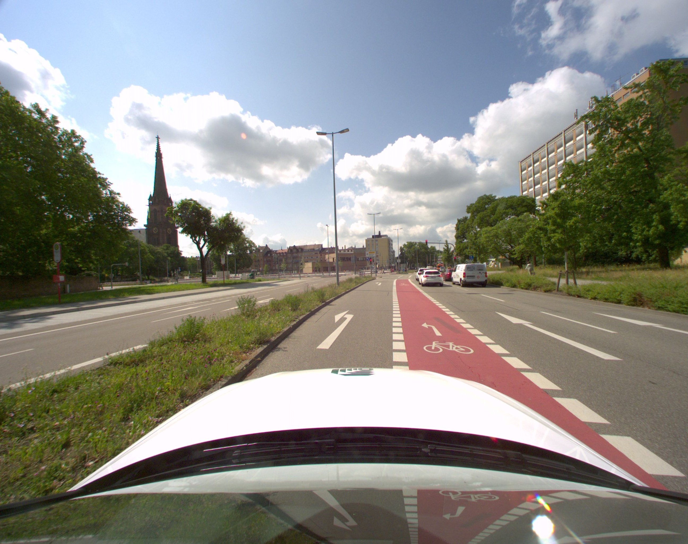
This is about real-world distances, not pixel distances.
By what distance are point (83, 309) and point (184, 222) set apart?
67.3 feet

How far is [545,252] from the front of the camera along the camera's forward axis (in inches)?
951

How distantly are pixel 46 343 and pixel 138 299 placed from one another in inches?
475

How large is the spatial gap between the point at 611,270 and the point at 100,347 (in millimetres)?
33648

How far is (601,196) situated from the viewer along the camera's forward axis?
21.3 m

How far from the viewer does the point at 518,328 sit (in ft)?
21.4

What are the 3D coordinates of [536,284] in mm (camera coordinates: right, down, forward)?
(11459, 821, 15739)

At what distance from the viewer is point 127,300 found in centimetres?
1708

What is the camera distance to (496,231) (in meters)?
38.7

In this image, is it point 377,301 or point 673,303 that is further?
point 377,301

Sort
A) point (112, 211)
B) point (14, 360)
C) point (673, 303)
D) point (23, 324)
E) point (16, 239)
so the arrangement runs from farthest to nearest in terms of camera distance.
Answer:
point (112, 211) → point (16, 239) → point (23, 324) → point (673, 303) → point (14, 360)

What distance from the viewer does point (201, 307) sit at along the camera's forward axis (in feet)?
43.0

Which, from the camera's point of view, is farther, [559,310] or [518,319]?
[559,310]

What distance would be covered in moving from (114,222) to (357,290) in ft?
131

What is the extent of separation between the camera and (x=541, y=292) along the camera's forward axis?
14.3 m

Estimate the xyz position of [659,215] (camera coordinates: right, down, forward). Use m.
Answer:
(21.75, -3.79, 17.99)

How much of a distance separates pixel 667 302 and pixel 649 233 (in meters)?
15.9

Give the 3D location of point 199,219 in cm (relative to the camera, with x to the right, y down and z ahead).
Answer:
(-1852, -625, 3188)

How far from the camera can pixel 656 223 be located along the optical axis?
59.0 feet

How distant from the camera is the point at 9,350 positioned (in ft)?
20.5

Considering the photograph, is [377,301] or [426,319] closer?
[426,319]

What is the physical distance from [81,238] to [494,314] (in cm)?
4262

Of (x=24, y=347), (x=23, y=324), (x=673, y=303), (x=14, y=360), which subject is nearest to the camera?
(x=14, y=360)
